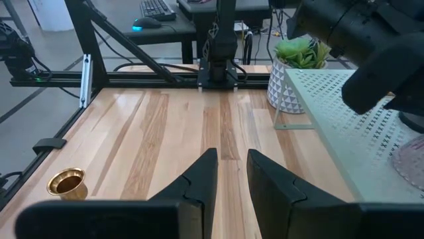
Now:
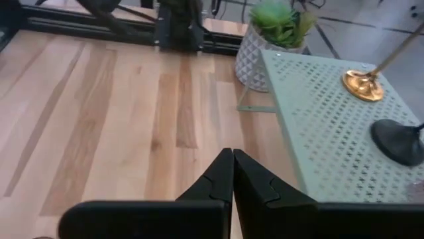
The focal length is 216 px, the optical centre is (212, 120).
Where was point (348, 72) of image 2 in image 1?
hidden
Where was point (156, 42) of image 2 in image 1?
[199, 84]
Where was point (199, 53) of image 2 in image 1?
[235, 89]
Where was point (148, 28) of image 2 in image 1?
[193, 76]
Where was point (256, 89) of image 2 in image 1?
[289, 112]
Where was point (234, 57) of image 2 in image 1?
[266, 89]
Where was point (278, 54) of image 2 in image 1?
[301, 70]
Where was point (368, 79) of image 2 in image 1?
hidden
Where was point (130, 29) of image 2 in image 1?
[179, 77]
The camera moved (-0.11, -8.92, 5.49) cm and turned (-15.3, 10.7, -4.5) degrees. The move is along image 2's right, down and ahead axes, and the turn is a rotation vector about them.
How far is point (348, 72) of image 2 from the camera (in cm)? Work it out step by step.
Match in image 1: hidden, so can't triangulate
Depth ~ 35.6 cm
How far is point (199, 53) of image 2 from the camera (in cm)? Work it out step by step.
Match in image 1: (235, 89)
Lens distortion: small
Without the rotation = (235, 89) rotated by (15.3, -10.7, 4.5) degrees = (199, 27)
Shift in y = 27 - 53 = -26 px
Pixels from centre = 27 - 120 = -93 px
Depth = (focal length * move down - pixels from centre * move ahead) / shift = (216 * (-8.92) - (-93) * 5.49) / (-26) = (-1926.72 - (-510.57)) / (-26) = -1416.15 / (-26) = 54.5 cm
